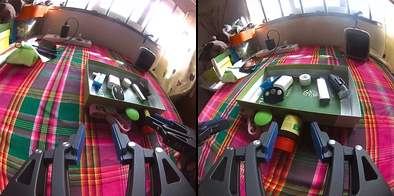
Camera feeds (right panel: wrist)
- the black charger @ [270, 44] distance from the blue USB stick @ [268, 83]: 35.8 cm
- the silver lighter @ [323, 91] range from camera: 18.2 cm
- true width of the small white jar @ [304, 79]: 2.7 cm
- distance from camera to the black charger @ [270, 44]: 44.4 cm
